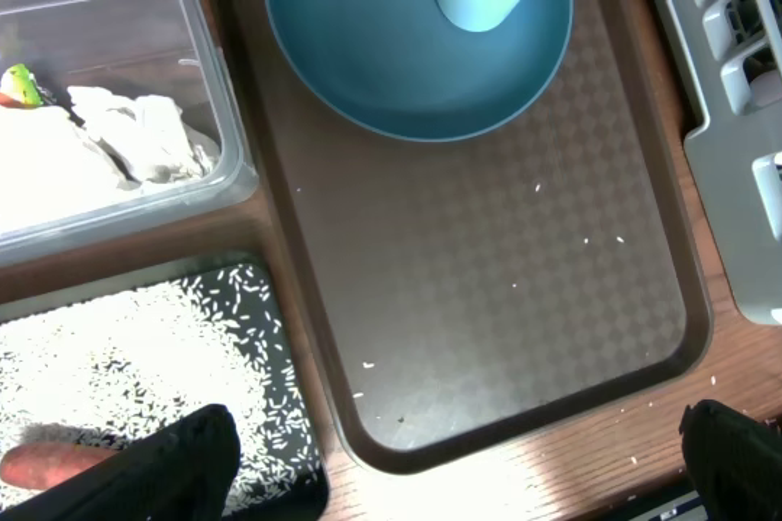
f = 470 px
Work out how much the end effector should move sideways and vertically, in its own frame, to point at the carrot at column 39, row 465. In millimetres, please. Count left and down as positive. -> [249, 160]
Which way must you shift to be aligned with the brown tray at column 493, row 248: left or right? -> right
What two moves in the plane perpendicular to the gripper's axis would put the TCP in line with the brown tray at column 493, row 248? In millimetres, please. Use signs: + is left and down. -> [-27, 76]
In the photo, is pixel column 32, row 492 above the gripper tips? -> no
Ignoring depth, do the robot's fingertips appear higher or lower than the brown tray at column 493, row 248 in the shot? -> lower
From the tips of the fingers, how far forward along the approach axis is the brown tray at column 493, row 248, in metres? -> 0.254
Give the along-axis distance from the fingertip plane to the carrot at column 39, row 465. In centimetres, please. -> 12.5
